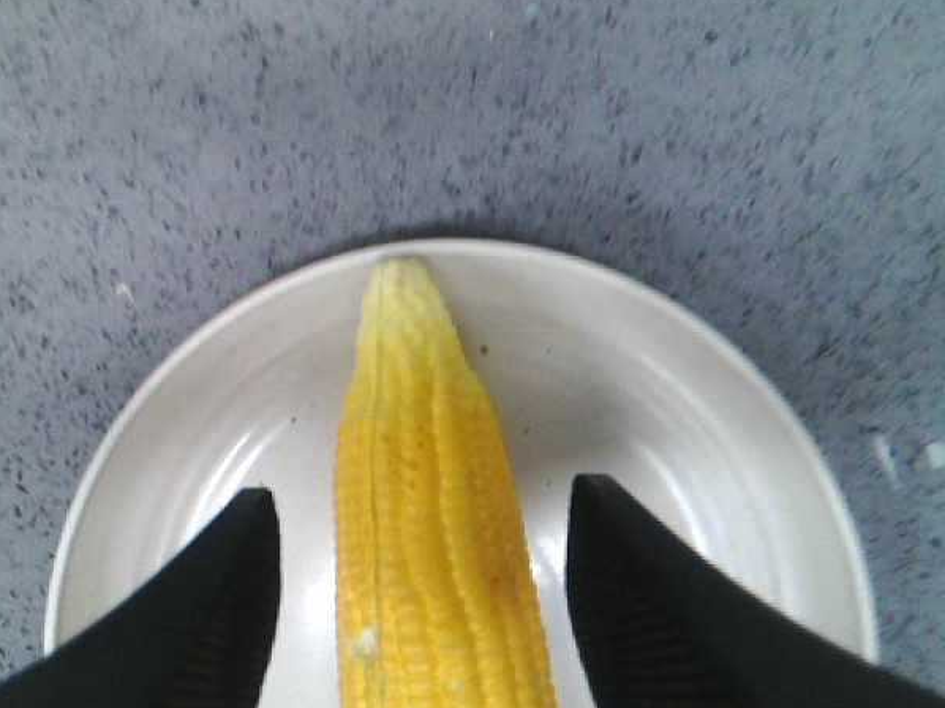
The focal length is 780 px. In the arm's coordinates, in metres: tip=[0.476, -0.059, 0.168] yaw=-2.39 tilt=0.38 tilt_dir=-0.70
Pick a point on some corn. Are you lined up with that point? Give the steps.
Corn: pixel (441, 634)
Going straight down, the gripper lands at: (428, 483)
Offset right in the picture ≈ 0.003 m
Offset up in the picture ≈ -0.027 m
Picture right, in the arm's axes = (cos(yaw), sin(yaw)) = (cos(-2.39), sin(-2.39)) = (-0.731, -0.683)
Picture up, in the arm's axes = (-sin(yaw), cos(yaw)) = (0.683, -0.731)
Move = offset right * picture right + offset up * picture up = 0.003 * (-0.731, -0.683) + (-0.027) * (0.683, -0.731) = (-0.021, 0.018) m
New position = tip + move = (0.476, -0.059) + (-0.021, 0.018) = (0.455, -0.041) m
Distance to move = sqrt((-0.021)^2 + 0.018^2) = 0.028 m
Lined up (within 0.02 m)? 0.028 >= 0.02, so no
